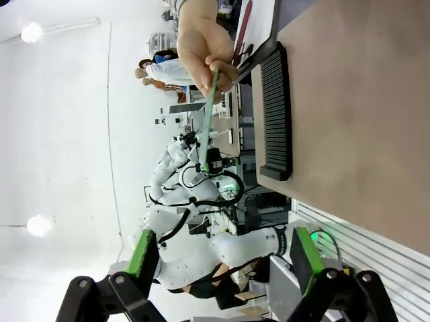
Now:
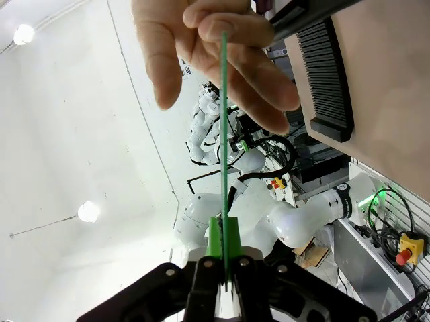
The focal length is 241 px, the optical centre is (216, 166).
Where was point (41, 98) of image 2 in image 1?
[22, 103]
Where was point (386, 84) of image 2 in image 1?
[318, 135]
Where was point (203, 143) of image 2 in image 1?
[163, 187]
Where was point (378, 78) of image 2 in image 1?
[313, 131]
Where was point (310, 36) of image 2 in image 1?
[272, 100]
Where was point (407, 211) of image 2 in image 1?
[335, 248]
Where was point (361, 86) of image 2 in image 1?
[301, 138]
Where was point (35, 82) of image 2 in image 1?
[22, 85]
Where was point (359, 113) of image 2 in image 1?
[297, 159]
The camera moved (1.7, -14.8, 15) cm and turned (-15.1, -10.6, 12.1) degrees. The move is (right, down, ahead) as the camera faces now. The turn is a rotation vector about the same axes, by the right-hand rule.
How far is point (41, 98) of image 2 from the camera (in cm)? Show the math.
Same point in image 1: (22, 103)
Lens distortion: too large to triangulate
Depth by eye ≈ 435.5 cm
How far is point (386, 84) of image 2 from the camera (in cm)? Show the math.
Same point in image 1: (318, 135)
Lens distortion: too large to triangulate
Depth by eye ≈ 36.8 cm
